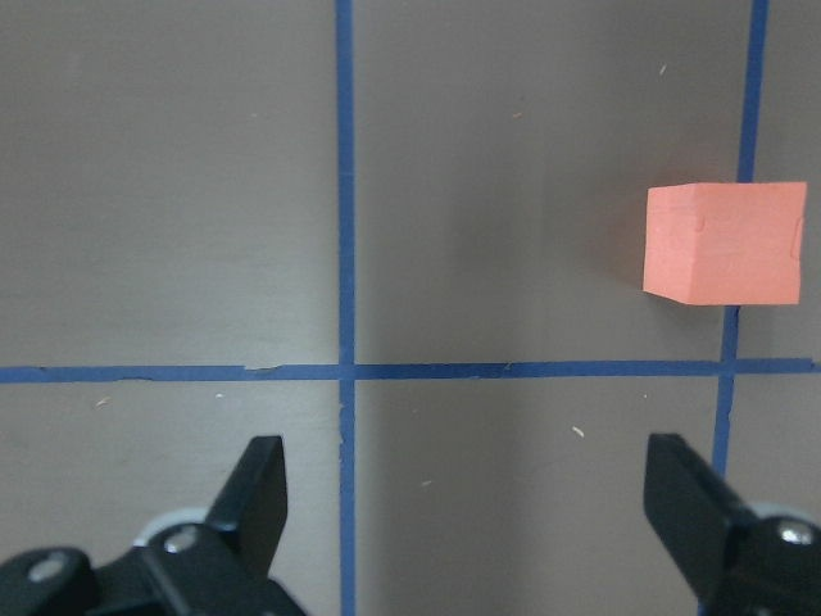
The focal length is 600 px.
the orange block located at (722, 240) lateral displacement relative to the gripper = 141mm right
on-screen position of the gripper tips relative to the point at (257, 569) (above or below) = above
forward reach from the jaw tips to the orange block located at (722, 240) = 165mm
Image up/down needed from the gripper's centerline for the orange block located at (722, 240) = up
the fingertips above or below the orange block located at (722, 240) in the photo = below
